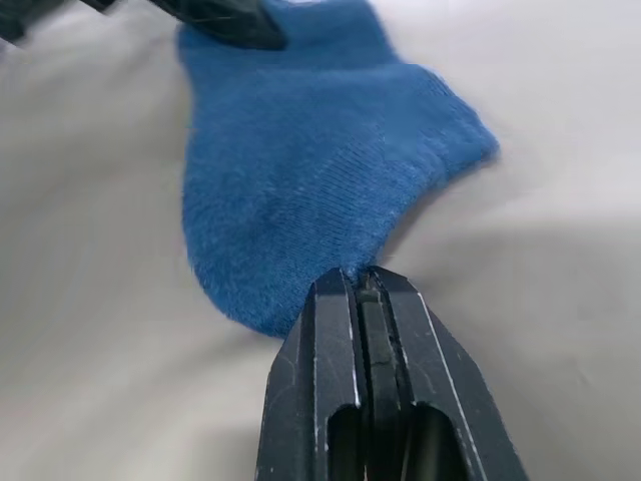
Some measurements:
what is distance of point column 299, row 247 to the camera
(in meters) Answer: about 0.106 meters
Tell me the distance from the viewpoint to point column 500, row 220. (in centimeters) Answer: about 10.8 centimeters
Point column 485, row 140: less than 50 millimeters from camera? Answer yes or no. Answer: no
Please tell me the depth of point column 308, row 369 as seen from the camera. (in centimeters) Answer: about 6.2 centimeters
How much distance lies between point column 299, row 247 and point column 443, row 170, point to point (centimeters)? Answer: about 4.5 centimeters
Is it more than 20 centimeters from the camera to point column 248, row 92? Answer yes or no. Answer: no
